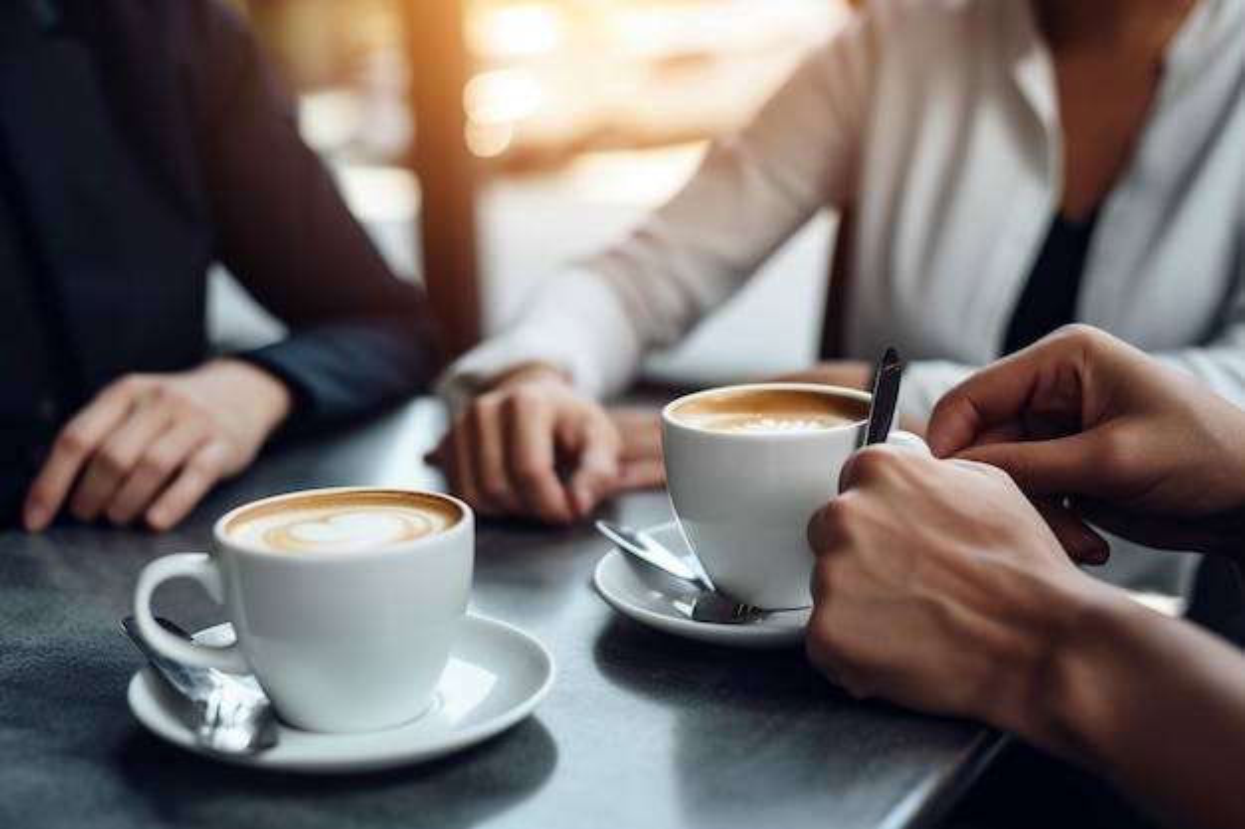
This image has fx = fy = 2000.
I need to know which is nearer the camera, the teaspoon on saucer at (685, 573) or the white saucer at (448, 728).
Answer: the white saucer
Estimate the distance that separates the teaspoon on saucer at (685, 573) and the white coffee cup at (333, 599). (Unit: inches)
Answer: 8.1 in
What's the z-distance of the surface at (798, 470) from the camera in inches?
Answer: 29.9 in
